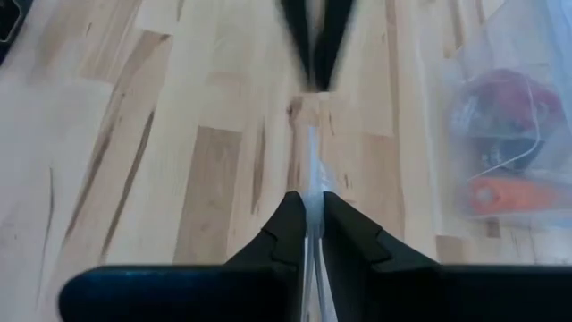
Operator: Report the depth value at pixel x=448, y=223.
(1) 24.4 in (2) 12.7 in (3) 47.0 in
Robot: 2
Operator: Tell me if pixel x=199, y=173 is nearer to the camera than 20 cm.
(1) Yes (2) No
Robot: 2
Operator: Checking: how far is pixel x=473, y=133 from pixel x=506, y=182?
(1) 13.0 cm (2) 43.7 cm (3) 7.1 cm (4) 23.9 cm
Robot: 3
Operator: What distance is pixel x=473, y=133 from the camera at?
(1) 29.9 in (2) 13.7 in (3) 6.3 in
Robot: 2
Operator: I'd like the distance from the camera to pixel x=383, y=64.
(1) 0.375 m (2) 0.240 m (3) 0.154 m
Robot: 1
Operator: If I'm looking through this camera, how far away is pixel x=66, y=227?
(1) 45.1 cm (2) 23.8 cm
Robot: 2
